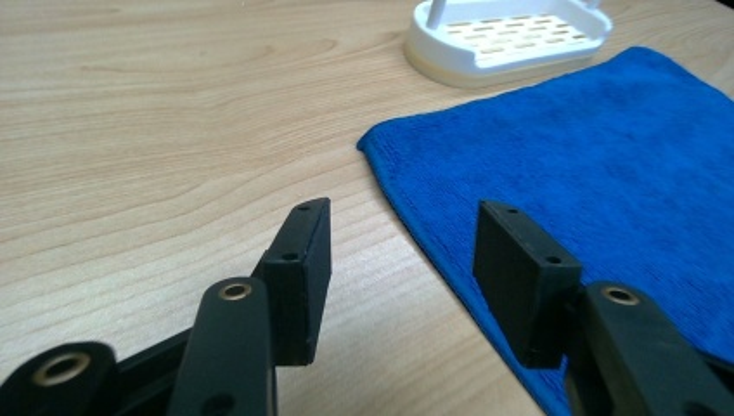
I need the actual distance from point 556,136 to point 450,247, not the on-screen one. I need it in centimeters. 11.6 centimeters.
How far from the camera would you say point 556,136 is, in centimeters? 21.9 centimeters.
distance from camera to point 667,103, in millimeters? 266 millimeters.
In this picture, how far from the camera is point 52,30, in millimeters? 205 millimeters.
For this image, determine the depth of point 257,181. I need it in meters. 0.165 meters.
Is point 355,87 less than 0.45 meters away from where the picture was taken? Yes.
